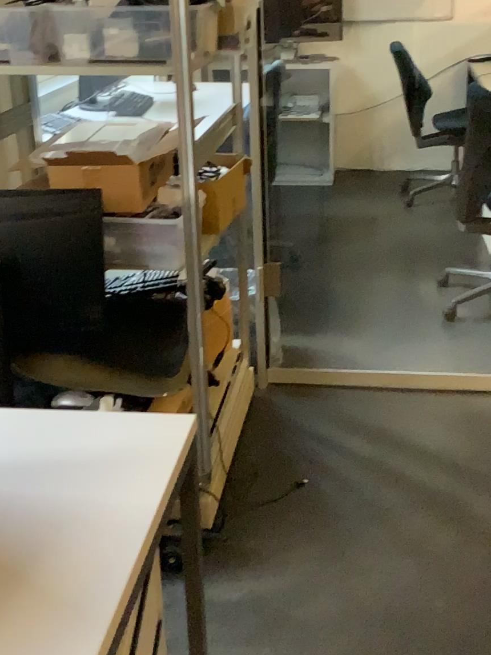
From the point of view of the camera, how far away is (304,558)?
2.37m

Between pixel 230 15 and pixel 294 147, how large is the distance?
2.03 ft

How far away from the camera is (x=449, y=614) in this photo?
216cm

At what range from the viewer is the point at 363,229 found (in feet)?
16.0

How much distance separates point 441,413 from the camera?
9.99 feet

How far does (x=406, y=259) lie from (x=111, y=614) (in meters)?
3.41

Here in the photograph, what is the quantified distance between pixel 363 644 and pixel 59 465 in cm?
98

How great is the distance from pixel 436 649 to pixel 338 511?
22.0 inches

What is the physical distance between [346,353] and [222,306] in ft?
2.03

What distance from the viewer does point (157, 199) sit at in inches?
94.9

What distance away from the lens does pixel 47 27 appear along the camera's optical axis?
2238 millimetres

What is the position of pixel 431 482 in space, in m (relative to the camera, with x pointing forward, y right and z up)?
(2.67, 0.54, -0.45)

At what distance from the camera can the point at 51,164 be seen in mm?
2291

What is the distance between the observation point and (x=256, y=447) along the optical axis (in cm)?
289

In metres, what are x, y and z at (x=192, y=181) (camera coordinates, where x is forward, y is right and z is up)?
(2.44, -0.14, 0.39)

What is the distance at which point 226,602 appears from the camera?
2.23 meters

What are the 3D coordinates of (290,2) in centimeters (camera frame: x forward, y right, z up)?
(277, 14, 102)
